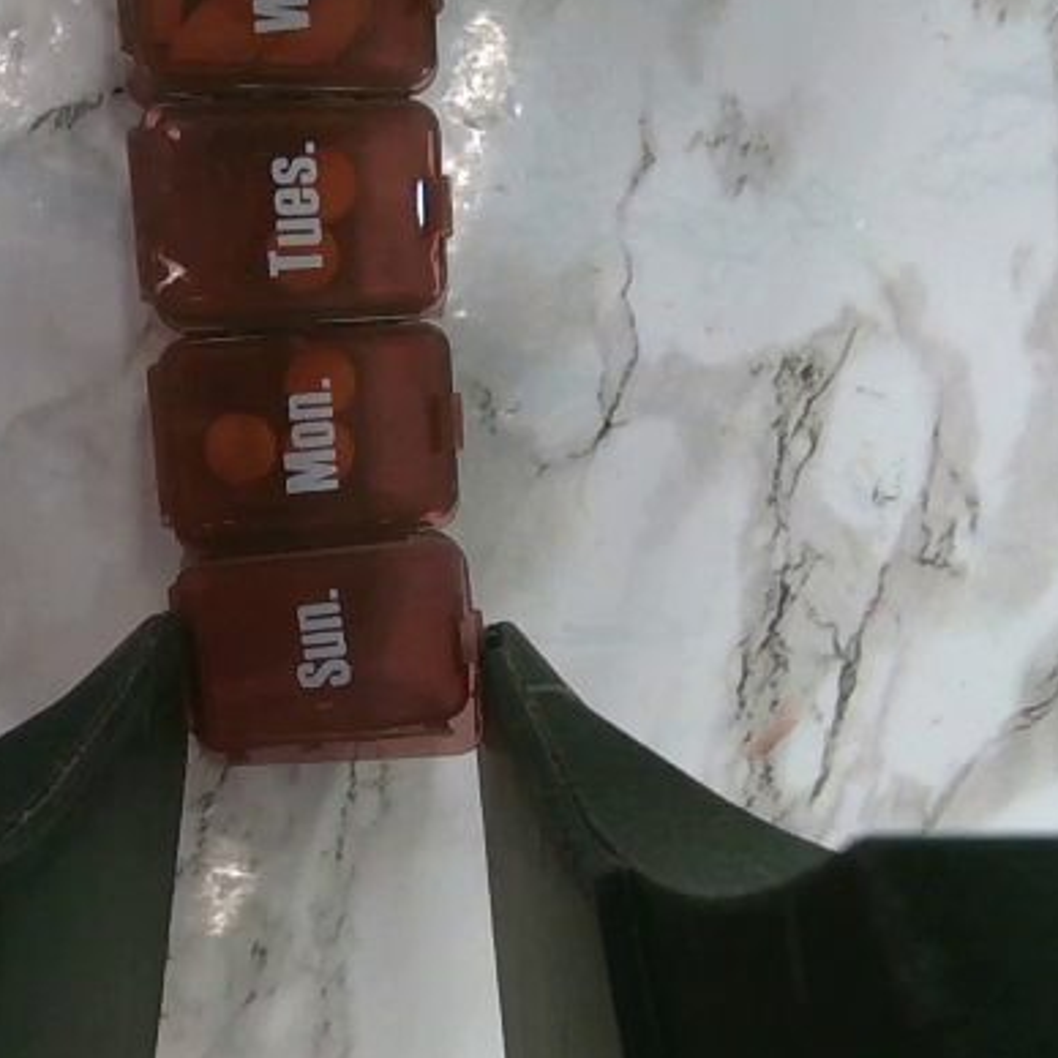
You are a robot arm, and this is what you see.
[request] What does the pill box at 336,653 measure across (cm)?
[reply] roughly 3.8 centimeters
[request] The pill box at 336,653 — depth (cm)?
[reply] 14.1 centimeters.
